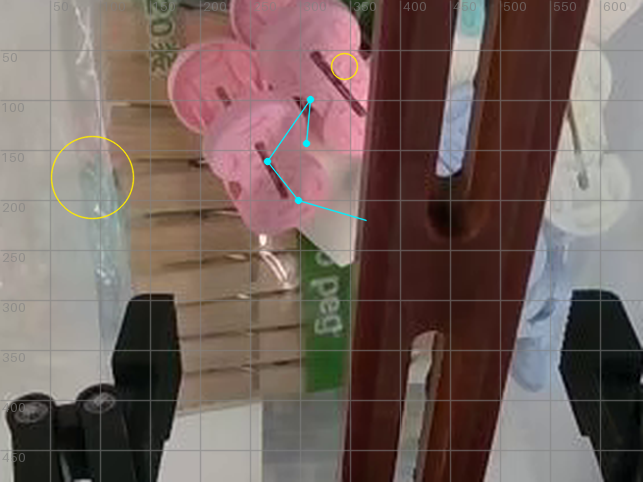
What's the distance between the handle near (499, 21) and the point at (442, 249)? 2.7 cm.
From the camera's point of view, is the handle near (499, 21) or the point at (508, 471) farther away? The point at (508, 471).
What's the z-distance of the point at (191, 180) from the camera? 24.3 cm.
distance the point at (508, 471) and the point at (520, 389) 3.5 cm.
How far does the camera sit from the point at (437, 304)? 11.0 cm.
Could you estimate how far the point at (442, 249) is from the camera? 10.6 cm.
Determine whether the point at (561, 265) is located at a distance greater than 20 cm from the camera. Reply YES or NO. YES.
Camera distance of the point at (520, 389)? 30.5 cm.
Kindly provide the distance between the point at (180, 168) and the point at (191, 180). 0.4 cm.
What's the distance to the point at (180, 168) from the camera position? 24.3 cm.
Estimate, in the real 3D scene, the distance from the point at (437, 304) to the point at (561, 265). 16.6 cm.
